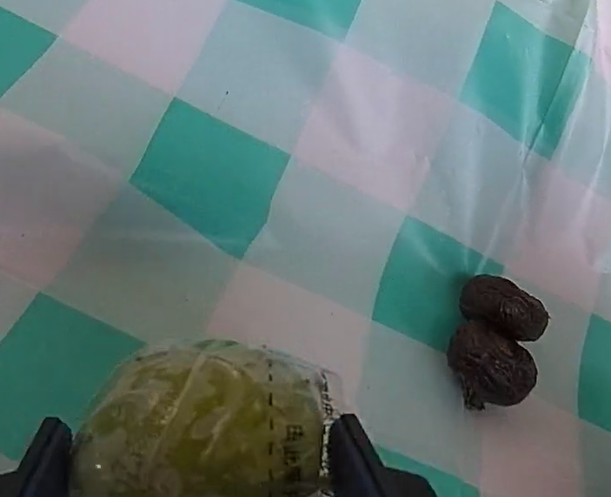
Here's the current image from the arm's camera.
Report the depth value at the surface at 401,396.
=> 19.2 centimeters
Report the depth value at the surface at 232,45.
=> 22.9 centimeters
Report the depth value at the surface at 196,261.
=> 20.0 centimeters
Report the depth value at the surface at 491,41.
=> 22.9 centimeters
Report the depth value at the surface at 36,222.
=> 17.4 centimeters
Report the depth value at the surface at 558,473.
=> 19.3 centimeters
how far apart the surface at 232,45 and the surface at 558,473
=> 23.2 centimeters
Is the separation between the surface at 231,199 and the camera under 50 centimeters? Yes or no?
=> Yes
